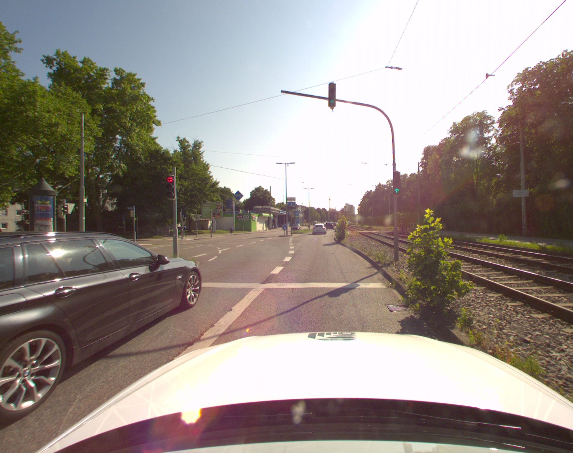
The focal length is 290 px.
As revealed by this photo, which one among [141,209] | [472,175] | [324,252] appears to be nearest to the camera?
[324,252]

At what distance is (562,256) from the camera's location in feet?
32.0

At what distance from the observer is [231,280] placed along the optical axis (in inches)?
326

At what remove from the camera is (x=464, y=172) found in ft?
108

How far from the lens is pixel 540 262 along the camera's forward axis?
321 inches

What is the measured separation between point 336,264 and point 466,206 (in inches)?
983

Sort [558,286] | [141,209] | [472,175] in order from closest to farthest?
[558,286] → [472,175] → [141,209]

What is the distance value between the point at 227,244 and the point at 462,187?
95.8 ft

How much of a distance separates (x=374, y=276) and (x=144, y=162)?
4722 cm

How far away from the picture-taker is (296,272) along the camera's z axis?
9.08 m

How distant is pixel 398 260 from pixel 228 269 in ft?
19.6

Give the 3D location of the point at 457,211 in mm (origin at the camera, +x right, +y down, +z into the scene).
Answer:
(19324, -1677, 30543)

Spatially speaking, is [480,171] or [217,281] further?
[480,171]

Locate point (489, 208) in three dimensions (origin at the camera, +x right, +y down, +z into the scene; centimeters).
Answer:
(1824, -156, 2391)

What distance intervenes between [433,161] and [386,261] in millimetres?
33093

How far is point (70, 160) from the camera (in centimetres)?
3082

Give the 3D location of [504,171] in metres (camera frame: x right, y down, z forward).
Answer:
(24.15, -5.96, 29.06)

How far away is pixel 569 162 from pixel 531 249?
28.0 ft

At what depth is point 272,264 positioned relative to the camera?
11.2 metres

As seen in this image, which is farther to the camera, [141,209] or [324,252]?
[141,209]

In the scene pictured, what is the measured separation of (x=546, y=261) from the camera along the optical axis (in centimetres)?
947

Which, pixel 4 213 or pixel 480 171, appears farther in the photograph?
pixel 4 213

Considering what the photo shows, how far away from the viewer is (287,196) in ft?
116
